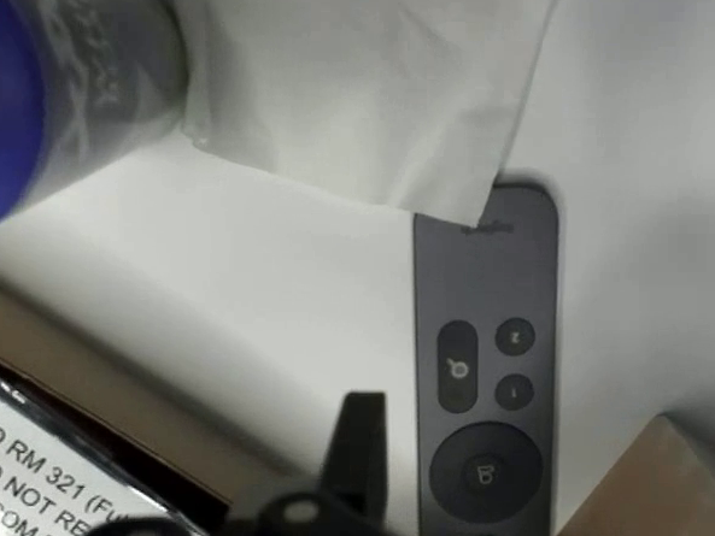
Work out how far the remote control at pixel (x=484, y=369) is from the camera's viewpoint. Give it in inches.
11.3
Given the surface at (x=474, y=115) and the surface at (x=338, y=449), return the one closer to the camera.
surface at (x=338, y=449)
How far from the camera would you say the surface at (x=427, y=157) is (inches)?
10.7
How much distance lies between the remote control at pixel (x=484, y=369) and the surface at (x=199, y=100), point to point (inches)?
4.7
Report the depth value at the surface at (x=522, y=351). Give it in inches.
11.2
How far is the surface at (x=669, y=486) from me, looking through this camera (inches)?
10.4
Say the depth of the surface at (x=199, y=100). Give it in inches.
10.5
